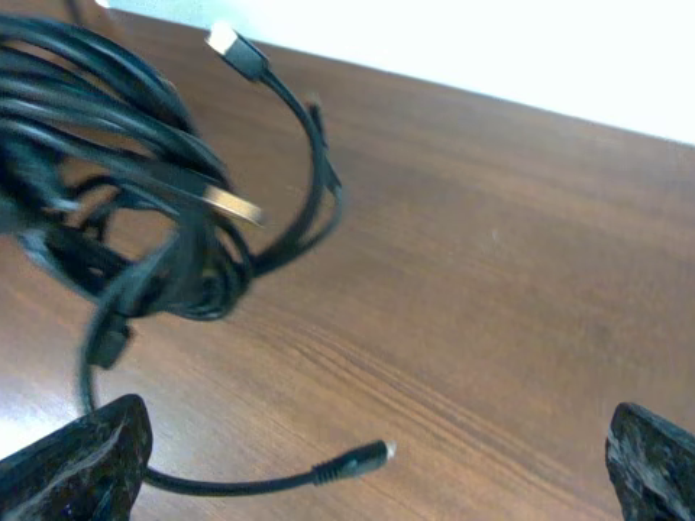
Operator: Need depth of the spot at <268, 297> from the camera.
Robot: 56.6 cm
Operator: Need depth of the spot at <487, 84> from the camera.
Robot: 61.0 cm
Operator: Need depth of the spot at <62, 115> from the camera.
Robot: 13.5 cm
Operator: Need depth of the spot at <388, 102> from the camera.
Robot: 66.2 cm
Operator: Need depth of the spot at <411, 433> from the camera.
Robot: 45.2 cm
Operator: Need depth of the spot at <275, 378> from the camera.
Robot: 51.6 cm
